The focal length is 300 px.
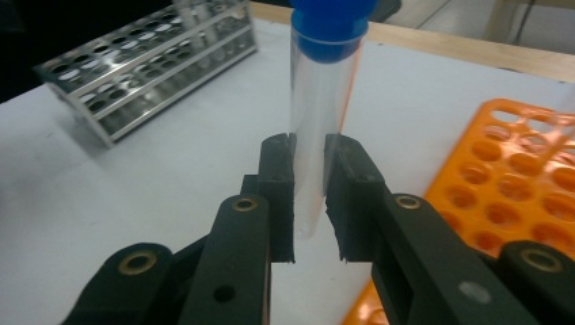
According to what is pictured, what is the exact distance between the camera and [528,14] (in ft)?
3.843

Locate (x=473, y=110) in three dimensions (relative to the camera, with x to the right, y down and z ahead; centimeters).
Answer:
(18.4, -5.1, 28.9)

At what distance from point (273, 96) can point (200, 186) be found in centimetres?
14.3

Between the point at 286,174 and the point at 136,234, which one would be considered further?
the point at 136,234

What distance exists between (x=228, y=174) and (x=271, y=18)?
41.4cm

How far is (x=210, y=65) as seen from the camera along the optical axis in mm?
389

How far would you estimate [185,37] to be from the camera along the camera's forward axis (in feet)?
1.113

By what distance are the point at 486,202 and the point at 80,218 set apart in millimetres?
316

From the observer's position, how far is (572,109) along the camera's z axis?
0.272 m

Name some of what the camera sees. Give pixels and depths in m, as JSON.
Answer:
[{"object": "tube", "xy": [319, 129], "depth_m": 0.074}]

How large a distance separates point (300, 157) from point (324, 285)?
0.141 m

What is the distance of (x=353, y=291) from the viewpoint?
0.191 m

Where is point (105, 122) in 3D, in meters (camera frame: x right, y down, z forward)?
(-0.195, -0.043, 0.314)

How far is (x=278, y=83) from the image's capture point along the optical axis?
1.212 ft

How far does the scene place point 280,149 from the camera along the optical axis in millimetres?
94

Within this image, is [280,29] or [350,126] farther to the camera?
[280,29]

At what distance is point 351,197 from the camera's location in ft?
0.256

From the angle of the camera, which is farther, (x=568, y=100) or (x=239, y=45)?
(x=239, y=45)
